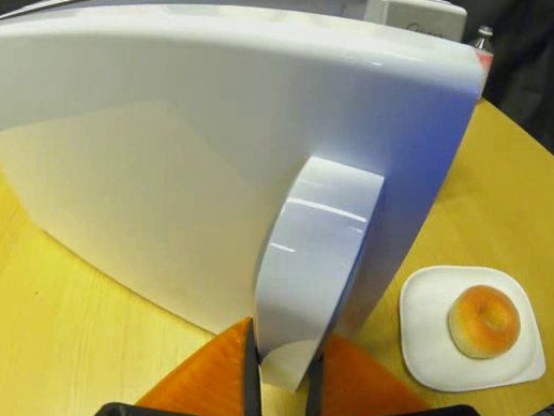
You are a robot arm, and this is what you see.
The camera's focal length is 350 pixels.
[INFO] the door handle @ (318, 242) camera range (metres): 0.076
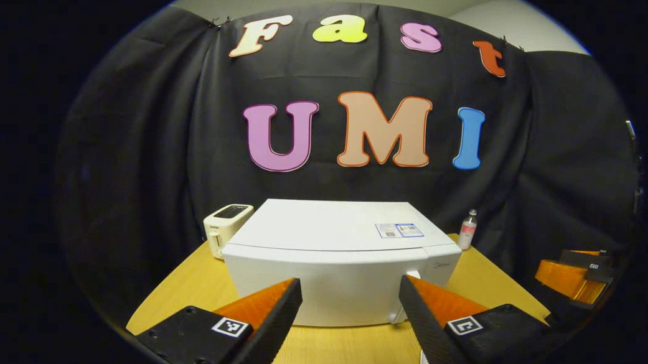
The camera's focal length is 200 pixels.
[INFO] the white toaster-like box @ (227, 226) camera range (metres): 0.549
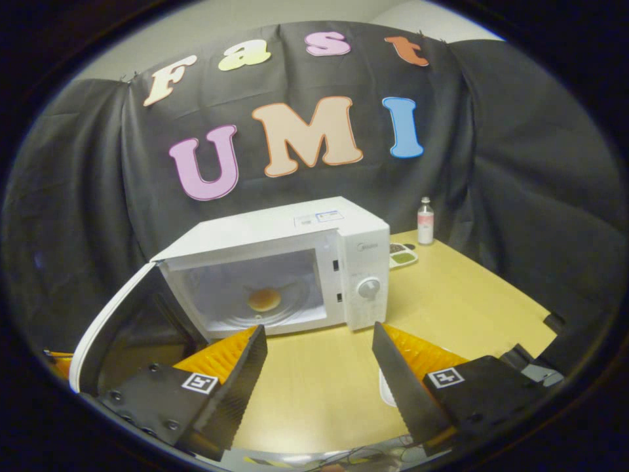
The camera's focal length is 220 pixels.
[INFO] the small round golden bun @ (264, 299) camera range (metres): 0.468
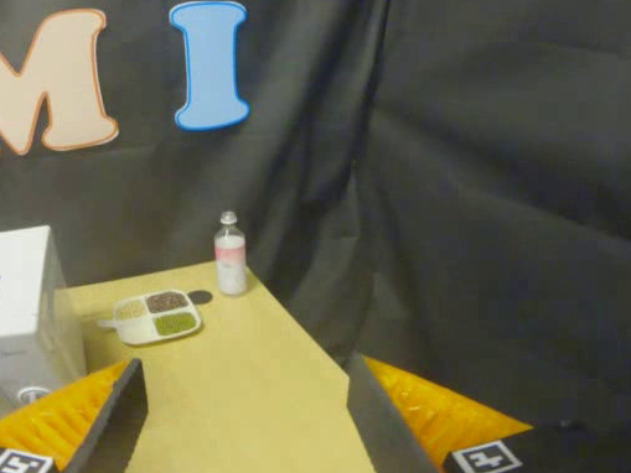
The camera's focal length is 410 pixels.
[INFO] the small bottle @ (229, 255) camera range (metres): 0.728
